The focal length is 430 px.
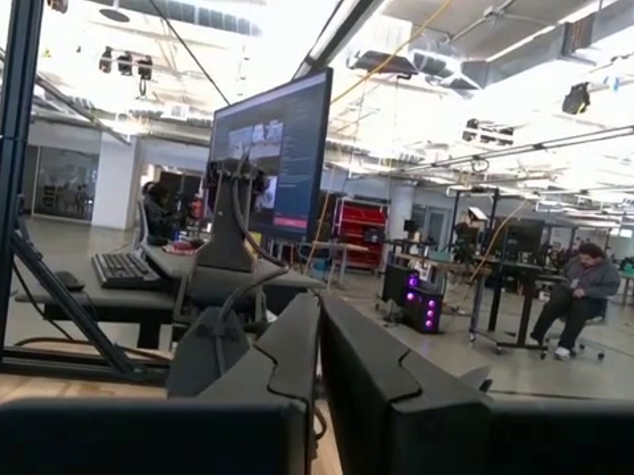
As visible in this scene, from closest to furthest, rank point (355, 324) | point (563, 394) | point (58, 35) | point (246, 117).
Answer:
1. point (355, 324)
2. point (246, 117)
3. point (563, 394)
4. point (58, 35)

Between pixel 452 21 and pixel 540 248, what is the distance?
252.1cm

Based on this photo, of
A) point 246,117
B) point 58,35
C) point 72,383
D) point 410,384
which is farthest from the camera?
point 58,35

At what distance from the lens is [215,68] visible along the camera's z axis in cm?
506.3

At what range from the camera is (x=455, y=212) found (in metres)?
5.731

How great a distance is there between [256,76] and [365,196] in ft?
6.912

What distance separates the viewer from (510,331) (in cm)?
534.8

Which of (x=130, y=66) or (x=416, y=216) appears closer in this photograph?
(x=130, y=66)

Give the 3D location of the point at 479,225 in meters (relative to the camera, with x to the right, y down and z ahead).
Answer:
(1.939, -0.143, 5.387)

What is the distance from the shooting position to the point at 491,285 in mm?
5633

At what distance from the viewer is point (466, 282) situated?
5449 millimetres

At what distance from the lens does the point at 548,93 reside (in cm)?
515.5

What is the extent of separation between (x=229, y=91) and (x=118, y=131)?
1466 mm

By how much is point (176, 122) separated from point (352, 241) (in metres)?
2.777

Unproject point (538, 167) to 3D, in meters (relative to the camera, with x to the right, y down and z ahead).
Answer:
(2.859, -0.914, 5.893)

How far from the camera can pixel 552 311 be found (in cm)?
499.2

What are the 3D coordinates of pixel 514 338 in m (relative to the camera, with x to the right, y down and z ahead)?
(2.260, 1.162, 5.193)

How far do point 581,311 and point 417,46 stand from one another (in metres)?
3.287

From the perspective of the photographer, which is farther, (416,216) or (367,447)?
(416,216)

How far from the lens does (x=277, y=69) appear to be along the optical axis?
4.914 metres

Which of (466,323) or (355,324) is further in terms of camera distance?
(466,323)

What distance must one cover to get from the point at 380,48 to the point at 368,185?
6.311ft

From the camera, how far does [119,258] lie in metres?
1.344
